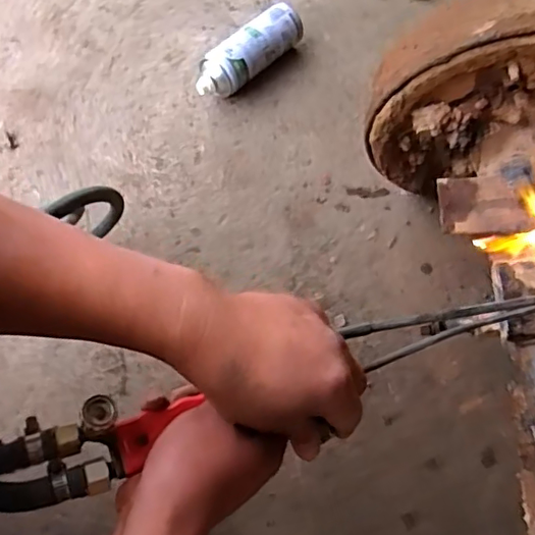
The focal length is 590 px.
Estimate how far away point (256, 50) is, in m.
0.831
